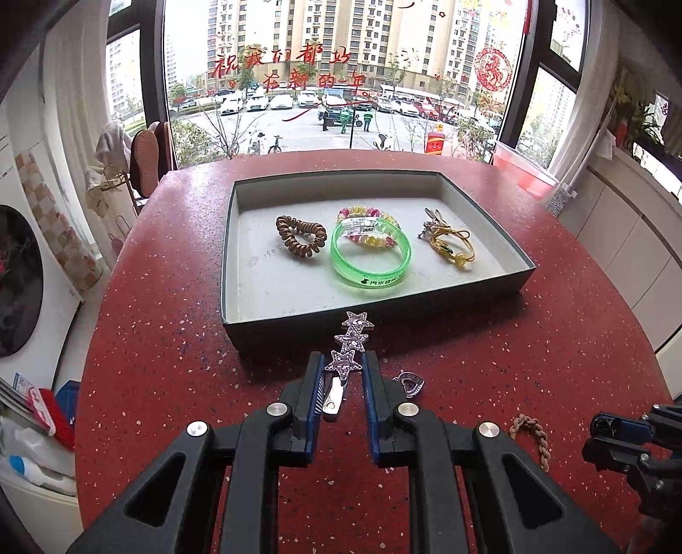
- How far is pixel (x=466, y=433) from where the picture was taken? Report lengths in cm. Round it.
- ~7 centimeters.
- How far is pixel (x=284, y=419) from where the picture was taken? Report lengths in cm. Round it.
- ~8 centimeters.
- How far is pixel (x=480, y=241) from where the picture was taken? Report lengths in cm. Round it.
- ~29 centimeters.
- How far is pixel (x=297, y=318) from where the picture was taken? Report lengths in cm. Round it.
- ~16 centimeters.
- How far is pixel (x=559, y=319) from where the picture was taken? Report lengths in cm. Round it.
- ~22 centimeters.
